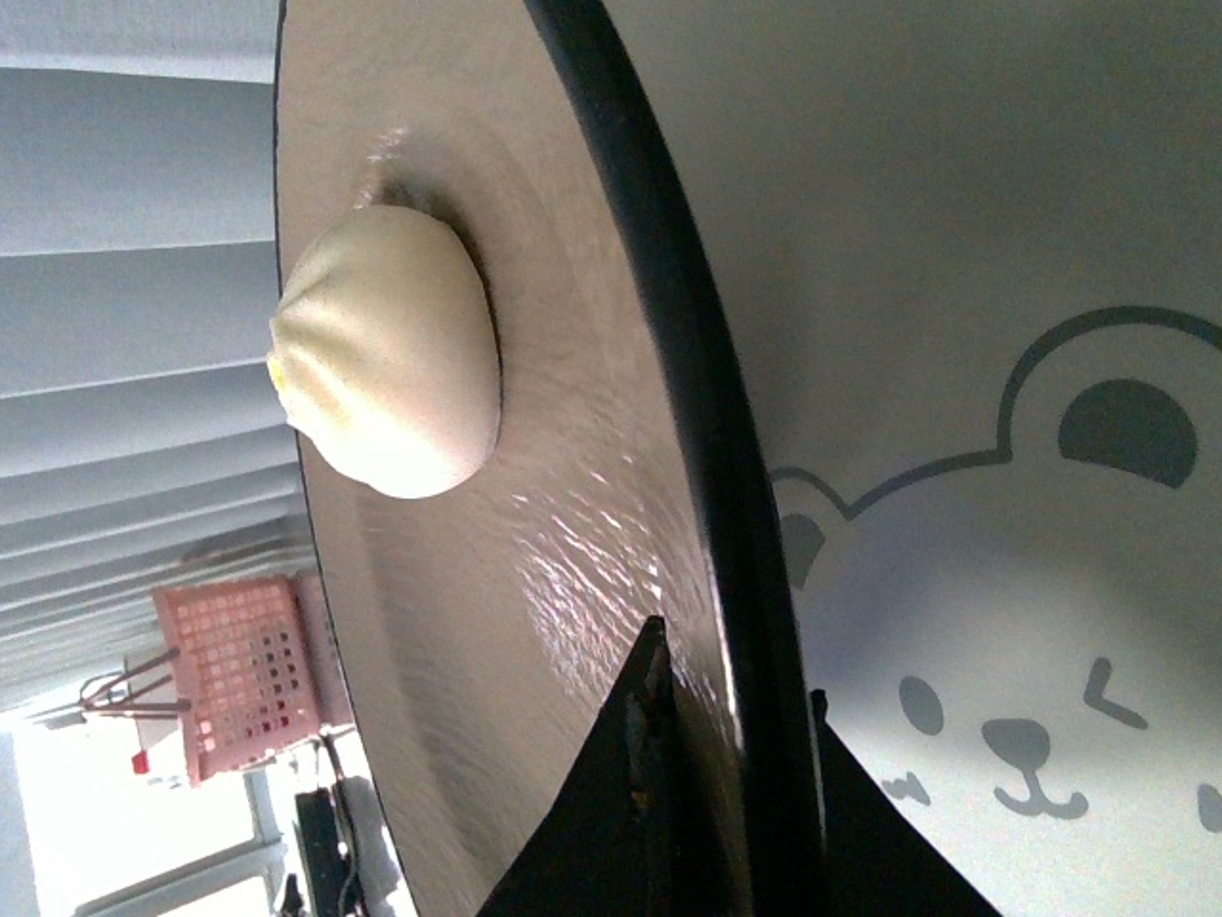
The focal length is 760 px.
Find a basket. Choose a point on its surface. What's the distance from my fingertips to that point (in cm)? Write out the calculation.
Where the fingertips would meet: at (671, 638), depth ≈ 10.0 cm
Basket: at (243, 679), depth ≈ 103.1 cm
Forward = object depth − fingertip depth = 103.1 − 10.0 = 93.1 cm
Right of the fingertips ≈ -51.1 cm
Down from the fingertips ≈ 26.6 cm
Straight-line distance = √(forward² + right² + down²) = √(93.1² + (-51.1)² + 26.6²) = 109.5 cm
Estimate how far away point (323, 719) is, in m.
1.072
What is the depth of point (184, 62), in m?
0.243
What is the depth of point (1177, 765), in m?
0.097
